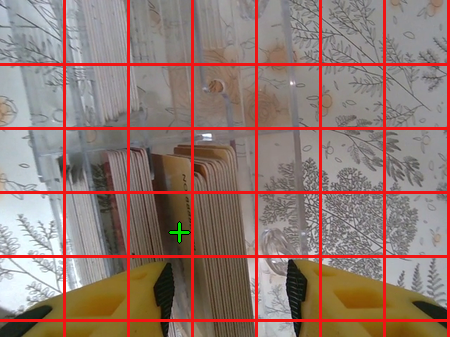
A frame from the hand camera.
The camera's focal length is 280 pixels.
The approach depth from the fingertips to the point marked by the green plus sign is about 1.2 centimetres.
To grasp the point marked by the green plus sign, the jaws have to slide left.
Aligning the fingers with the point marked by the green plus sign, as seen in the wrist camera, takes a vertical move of 0.8 centimetres up.
